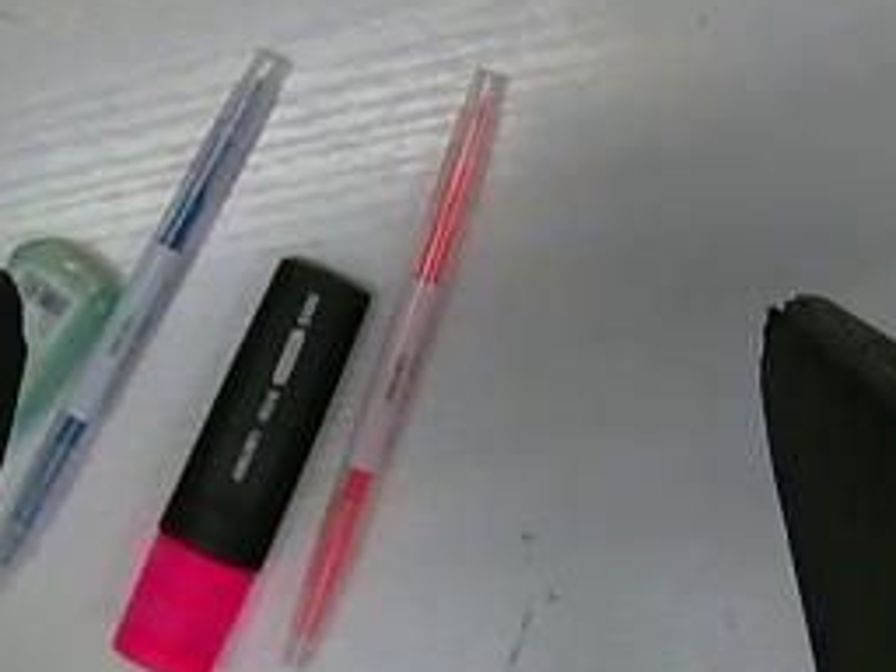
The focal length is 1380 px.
Query: Give me a length estimate for the pink highlighter located at (239, 481). [centimeters] Digits only.
Result: 10.5
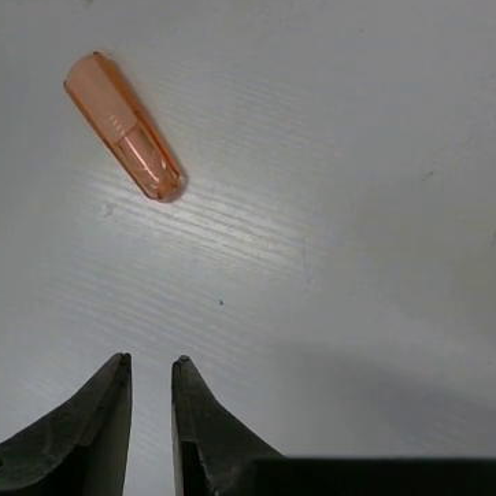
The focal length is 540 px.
Query: Give me a length estimate for the orange-salmon translucent pen located at (96, 88). [centimeters] Digits only.
Result: 8.6
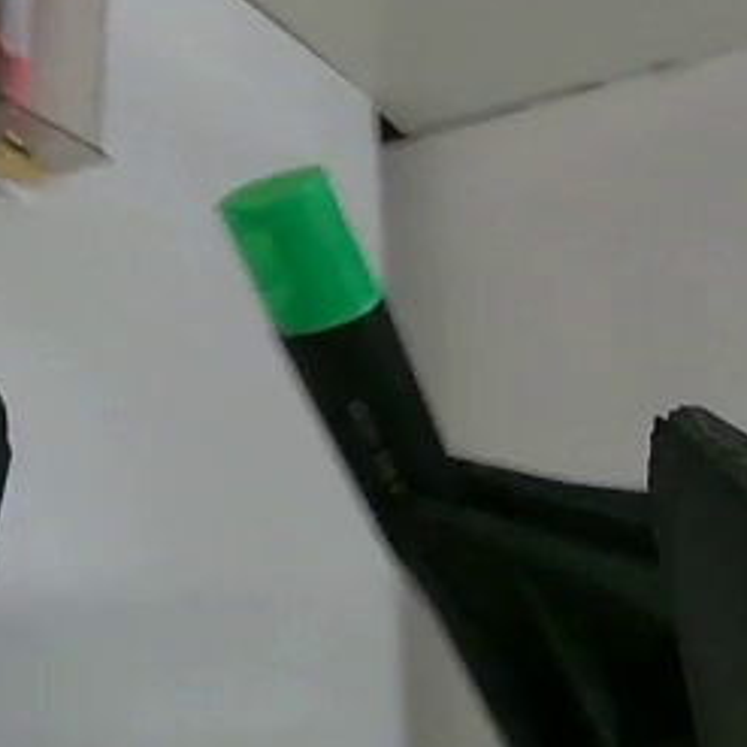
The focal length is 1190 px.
Query: Give me a length estimate for the green cap located at (291, 231). [centimeters] Digits only.
Result: 3.3
